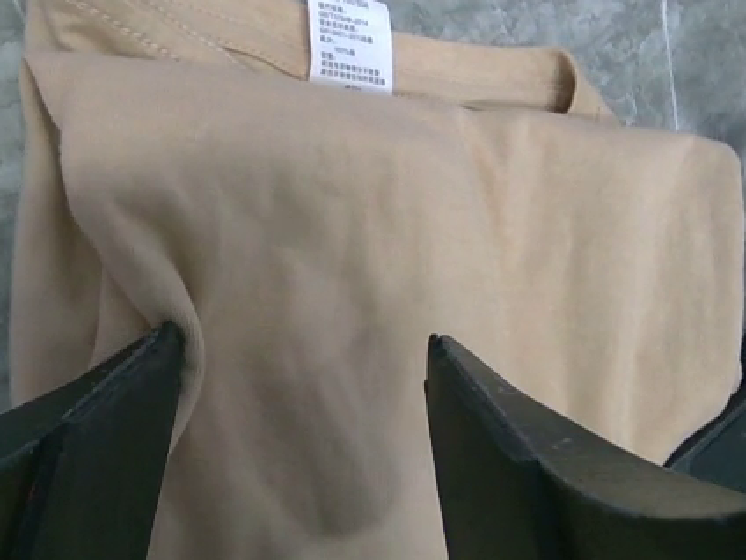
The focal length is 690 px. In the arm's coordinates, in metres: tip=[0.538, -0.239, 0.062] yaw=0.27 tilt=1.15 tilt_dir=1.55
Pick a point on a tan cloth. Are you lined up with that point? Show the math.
Tan cloth: at (317, 226)
Going straight down, the gripper lands at: (284, 348)
Error right in the image ≈ 0.005 m
Error up in the image ≈ 0.028 m
Image right, in the arm's axes = (cos(yaw), sin(yaw)) = (cos(0.27), sin(0.27)) = (0.964, 0.267)
Image up, in the arm's axes = (-sin(yaw), cos(yaw)) = (-0.267, 0.964)
Move = error right × image right + error up × image up = 0.005 × (0.964, 0.267) + 0.028 × (-0.267, 0.964) = (-0.003, 0.028) m
Goal = tip + move = (0.538, -0.239) + (-0.003, 0.028) = (0.535, -0.211) m
Distance to move = √((-0.003)² + 0.028²) = 0.028 m
Lined up (within 0.02 m)? 0.028 ≥ 0.02, so no
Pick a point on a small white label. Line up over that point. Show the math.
Small white label: at (352, 36)
Going straight down, the gripper lands at: (284, 348)
Error right in the image ≈ 0.030 m
Error up in the image ≈ 0.093 m
Image right, in the arm's axes = (cos(yaw), sin(yaw)) = (cos(0.27), sin(0.27)) = (0.964, 0.267)
Image up, in the arm's axes = (-sin(yaw), cos(yaw)) = (-0.267, 0.964)
Move = error right × image right + error up × image up = 0.030 × (0.964, 0.267) + 0.093 × (-0.267, 0.964) = (0.004, 0.098) m
Goal = tip + move = (0.538, -0.239) + (0.004, 0.098) = (0.542, -0.141) m
Distance to move = √(0.004² + 0.098²) = 0.098 m
Lined up before moving (within 0.02 m)? 0.098 ≥ 0.02, so no
